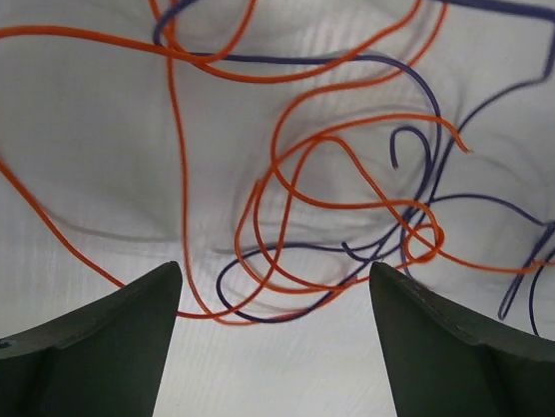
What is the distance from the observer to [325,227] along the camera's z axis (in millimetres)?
168

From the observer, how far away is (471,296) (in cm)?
21.5

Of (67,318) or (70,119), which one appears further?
(70,119)

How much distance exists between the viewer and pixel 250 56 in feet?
0.416

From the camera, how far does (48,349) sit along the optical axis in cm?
6.8

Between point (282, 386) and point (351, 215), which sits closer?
point (351, 215)

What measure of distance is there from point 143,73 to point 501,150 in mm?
146

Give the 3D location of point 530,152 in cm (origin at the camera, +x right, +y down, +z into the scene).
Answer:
(11.1, -2.5, 17.2)

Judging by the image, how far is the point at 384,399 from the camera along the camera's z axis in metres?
0.252

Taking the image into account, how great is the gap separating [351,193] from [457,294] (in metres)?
0.100

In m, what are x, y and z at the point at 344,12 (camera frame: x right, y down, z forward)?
(0.021, -0.062, 0.126)

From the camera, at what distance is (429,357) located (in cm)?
9.0

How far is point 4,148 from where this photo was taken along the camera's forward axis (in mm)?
125

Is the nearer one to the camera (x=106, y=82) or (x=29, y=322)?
(x=106, y=82)

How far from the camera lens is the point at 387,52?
13.6 centimetres

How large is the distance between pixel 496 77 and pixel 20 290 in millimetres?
202

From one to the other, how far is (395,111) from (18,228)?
0.144 meters

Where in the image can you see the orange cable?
(184, 180)
